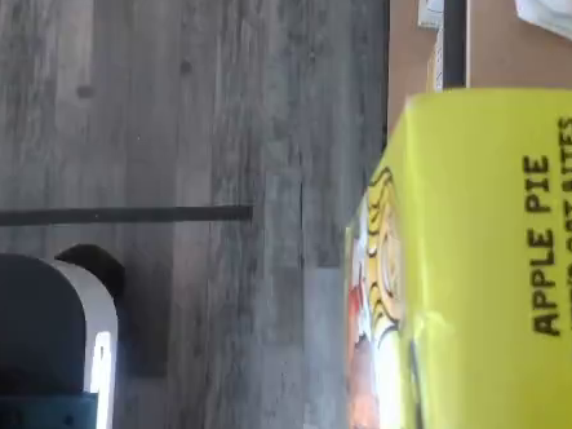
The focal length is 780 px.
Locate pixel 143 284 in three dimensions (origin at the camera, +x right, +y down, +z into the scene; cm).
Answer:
(-18.3, 9.1, 101.7)

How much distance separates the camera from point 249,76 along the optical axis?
1.041m

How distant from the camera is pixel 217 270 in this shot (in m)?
1.011

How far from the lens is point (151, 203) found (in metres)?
1.030

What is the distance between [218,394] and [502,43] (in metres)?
0.778

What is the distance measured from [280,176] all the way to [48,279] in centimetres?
40.1

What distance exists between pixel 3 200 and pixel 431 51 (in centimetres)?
58.7

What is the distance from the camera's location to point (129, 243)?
102.6 centimetres

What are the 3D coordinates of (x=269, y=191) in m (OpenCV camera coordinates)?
(-0.022, -0.030, 1.019)

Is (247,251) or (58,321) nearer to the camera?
(58,321)

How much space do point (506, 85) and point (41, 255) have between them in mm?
853

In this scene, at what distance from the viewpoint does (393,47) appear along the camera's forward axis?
0.959 metres

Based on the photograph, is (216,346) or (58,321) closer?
(58,321)

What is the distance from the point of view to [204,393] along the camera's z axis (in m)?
0.992

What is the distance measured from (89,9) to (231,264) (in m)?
0.397

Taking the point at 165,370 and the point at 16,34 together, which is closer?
the point at 165,370

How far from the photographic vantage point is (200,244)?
1018 mm

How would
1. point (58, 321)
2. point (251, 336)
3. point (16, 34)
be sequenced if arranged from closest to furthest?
point (58, 321), point (251, 336), point (16, 34)

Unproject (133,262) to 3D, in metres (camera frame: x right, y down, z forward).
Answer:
(-0.197, 0.063, 1.022)

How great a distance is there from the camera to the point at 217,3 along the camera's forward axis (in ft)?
3.471

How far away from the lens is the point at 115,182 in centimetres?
103.8

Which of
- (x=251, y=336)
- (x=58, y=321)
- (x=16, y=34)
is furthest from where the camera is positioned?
(x=16, y=34)

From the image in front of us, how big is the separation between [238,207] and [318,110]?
0.166 metres
